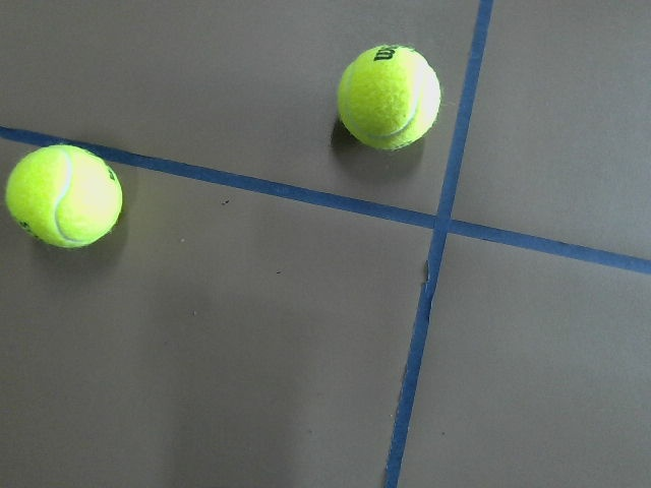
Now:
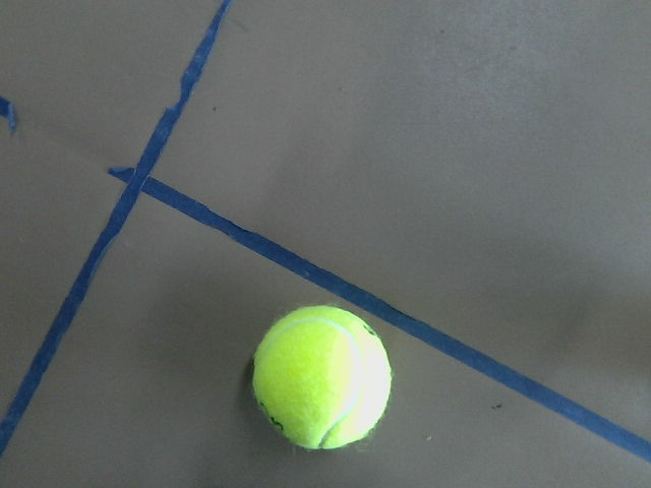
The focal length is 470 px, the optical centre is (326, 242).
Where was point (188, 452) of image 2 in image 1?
[5, 307]
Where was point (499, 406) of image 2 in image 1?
[227, 201]
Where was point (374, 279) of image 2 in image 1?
[113, 136]
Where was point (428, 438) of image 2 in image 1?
[182, 240]
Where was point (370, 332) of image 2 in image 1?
[89, 153]
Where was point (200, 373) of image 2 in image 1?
[0, 243]
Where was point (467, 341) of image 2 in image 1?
[192, 161]
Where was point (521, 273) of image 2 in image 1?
[217, 103]
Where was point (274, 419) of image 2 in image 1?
[21, 222]
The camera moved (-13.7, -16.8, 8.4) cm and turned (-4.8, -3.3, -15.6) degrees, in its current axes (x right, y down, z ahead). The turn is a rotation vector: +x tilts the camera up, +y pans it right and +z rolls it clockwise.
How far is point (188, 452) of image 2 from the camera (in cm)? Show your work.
In image 1: (5, 307)
Lens distortion: small
Corrected for the turn = (5, 307) rotated by (4.8, 3.3, 15.6) degrees = (43, 184)
Disparity in y = 184 − 452 = -268 px
Pixels from centre = 184 − 242 = -58 px
Depth = (focal length × move down − pixels from centre × move ahead) / disparity = (470 × (-16.8) − (-58) × 8.4) / (-268) = (-7896 − (-487.2)) / (-268) = -7408.8 / (-268) = 27.6 cm
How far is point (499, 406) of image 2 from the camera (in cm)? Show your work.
In image 1: (227, 201)
Lens distortion: small
Corrected for the turn = (227, 201) rotated by (4.8, 3.3, 15.6) degrees = (274, 140)
Disparity in y = 140 − 406 = -266 px
Pixels from centre = 140 − 242 = -102 px
Depth = (focal length × move down − pixels from centre × move ahead) / disparity = (470 × (-16.8) − (-102) × 8.4) / (-266) = (-7896 − (-856.8)) / (-266) = -7039.2 / (-266) = 26.5 cm
